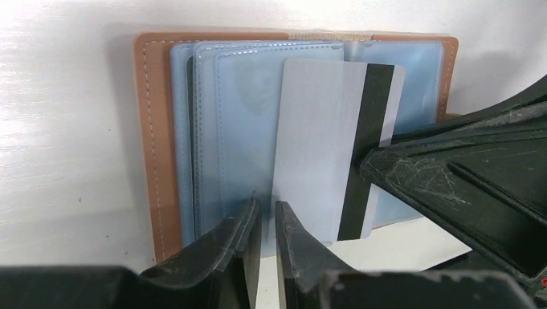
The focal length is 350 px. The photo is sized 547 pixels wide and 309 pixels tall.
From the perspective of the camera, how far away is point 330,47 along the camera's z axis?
14.1 cm

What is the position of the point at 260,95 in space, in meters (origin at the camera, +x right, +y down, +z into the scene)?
(-0.005, -0.023, 0.135)

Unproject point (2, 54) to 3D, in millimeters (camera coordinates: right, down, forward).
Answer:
(-80, -29, 103)

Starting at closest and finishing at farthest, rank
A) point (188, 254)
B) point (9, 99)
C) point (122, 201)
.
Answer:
point (188, 254), point (9, 99), point (122, 201)

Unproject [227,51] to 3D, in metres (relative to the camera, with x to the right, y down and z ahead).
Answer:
(-0.016, -0.036, 0.124)

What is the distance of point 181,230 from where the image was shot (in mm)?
148

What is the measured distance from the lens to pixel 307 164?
15.3 cm

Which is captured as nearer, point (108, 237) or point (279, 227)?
point (279, 227)

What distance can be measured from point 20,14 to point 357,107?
4.78 inches

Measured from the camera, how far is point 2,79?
105 mm

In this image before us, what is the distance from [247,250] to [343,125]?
70mm

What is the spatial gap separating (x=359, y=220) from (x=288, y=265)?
108 mm

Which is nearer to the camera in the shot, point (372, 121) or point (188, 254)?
point (188, 254)

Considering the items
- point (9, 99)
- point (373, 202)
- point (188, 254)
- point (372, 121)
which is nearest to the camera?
point (188, 254)

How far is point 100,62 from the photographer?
0.12 m

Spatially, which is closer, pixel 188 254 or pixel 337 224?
pixel 188 254

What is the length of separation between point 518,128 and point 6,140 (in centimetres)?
18.0

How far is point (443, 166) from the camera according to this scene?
0.14 m

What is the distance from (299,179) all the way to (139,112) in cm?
7.1

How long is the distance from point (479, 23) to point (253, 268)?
0.18m

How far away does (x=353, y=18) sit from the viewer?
153mm

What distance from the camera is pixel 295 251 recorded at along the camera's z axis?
86 millimetres

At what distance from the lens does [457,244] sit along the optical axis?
261mm
